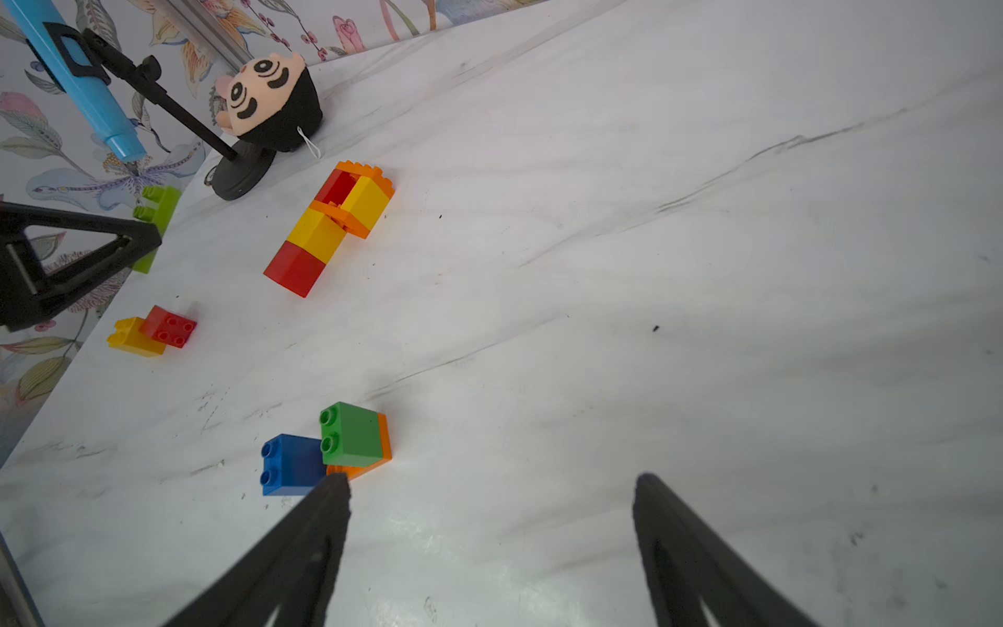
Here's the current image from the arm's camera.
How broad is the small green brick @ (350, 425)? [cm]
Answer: 3.8
